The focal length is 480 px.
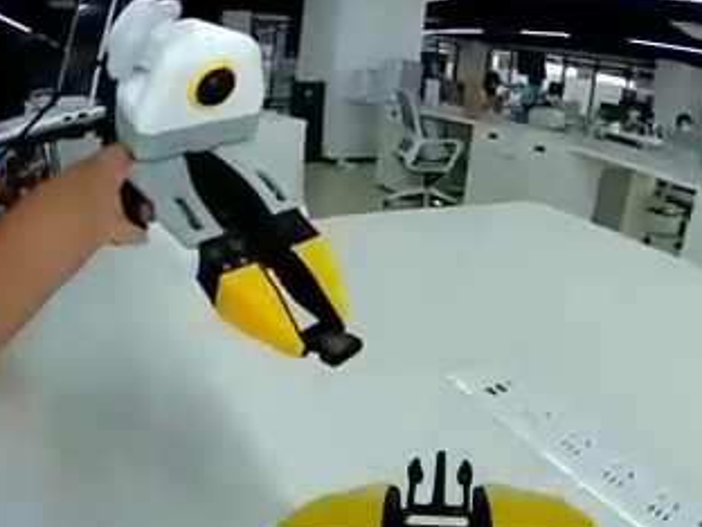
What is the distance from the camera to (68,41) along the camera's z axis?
0.822 metres

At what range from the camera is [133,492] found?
0.835 feet

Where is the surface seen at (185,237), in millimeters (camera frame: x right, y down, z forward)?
(-78, -12, 213)

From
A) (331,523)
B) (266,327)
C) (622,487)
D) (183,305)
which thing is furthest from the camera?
(183,305)

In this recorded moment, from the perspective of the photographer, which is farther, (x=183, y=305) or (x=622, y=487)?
(x=183, y=305)

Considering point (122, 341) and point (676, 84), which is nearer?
point (122, 341)

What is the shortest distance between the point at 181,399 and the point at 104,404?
6.6 cm

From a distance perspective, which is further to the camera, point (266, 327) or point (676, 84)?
point (676, 84)

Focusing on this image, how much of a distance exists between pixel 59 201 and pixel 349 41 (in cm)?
465.9

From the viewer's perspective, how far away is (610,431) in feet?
1.023

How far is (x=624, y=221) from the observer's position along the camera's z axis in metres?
2.698

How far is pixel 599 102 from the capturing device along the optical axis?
424.1 centimetres

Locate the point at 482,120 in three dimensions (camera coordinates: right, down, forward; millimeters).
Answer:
(860, -975, 3022)

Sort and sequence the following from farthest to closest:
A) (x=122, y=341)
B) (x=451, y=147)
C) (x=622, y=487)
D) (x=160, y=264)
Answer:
1. (x=451, y=147)
2. (x=160, y=264)
3. (x=122, y=341)
4. (x=622, y=487)

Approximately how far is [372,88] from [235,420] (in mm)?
4339

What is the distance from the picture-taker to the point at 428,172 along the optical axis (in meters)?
3.236

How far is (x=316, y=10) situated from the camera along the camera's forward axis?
459.7cm

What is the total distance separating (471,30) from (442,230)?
5069 millimetres

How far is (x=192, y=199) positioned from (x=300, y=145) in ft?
6.512

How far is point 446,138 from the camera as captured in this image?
10.668 ft

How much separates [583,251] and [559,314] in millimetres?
261

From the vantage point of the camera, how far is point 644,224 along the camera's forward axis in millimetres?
2865

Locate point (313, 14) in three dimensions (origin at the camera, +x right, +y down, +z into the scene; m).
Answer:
(-0.495, -2.668, 4.644)
